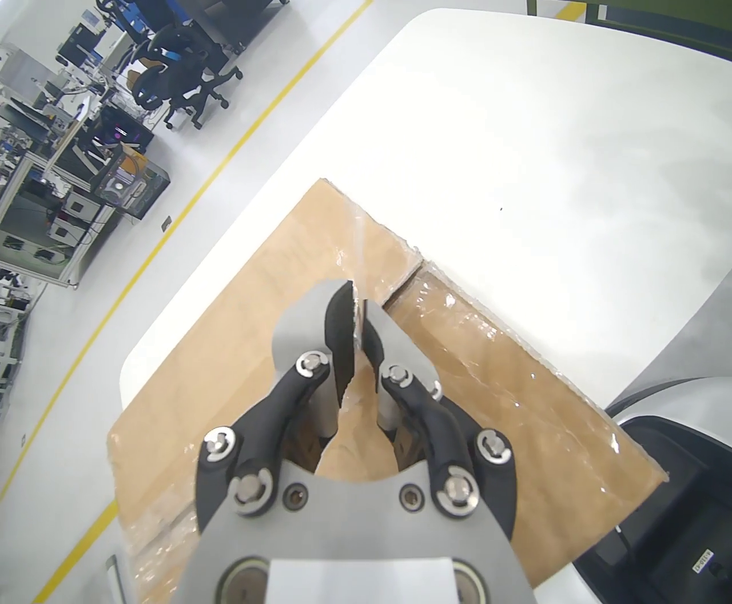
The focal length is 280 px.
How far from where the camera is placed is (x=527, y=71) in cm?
33.8

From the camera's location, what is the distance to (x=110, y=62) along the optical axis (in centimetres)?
306.9

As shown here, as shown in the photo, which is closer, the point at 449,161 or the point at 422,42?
the point at 449,161

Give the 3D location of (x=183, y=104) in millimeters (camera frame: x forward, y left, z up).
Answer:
(2256, 1498, 1749)

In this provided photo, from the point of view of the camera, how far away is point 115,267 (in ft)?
7.80

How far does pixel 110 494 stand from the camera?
4.907 ft

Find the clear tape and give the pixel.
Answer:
(354, 258)

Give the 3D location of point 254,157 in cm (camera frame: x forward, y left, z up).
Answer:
(181.6, 68.3, 100.2)

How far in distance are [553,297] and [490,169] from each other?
0.17 metres

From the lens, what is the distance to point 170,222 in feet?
6.93

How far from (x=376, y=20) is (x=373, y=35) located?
0.17m

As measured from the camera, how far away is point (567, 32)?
1.069 ft

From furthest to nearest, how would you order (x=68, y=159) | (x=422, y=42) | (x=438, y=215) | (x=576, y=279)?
1. (x=68, y=159)
2. (x=422, y=42)
3. (x=438, y=215)
4. (x=576, y=279)

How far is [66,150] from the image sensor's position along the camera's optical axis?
2078 millimetres

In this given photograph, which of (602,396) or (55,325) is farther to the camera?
(55,325)

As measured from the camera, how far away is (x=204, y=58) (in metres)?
2.21

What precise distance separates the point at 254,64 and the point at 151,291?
7.073ft

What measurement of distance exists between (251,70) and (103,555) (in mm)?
3649
